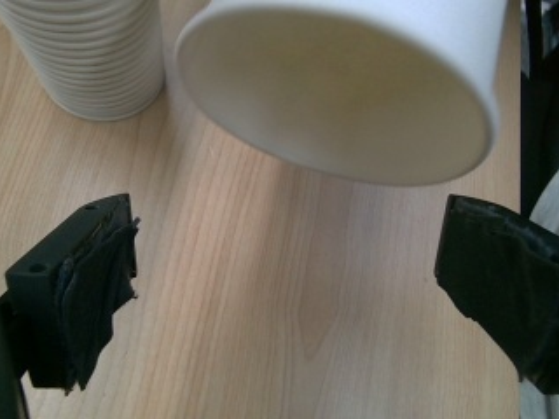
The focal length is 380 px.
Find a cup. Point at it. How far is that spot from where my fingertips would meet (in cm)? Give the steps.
Where the fingertips would meet: at (281, 216), depth ≈ 11.2 cm
Cup: at (89, 42), depth ≈ 16.3 cm
Ahead = object depth − fingertip depth = 16.3 − 11.2 = 5.1 cm
Right of the fingertips ≈ -7.8 cm
Down from the fingertips ≈ -7.4 cm
Distance = √(ahead² + right² + down²) = √(5.1² + (-7.8)² + (-7.4)²) = 11.9 cm
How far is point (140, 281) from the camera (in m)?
0.203
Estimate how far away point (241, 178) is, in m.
0.227
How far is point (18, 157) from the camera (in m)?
0.211
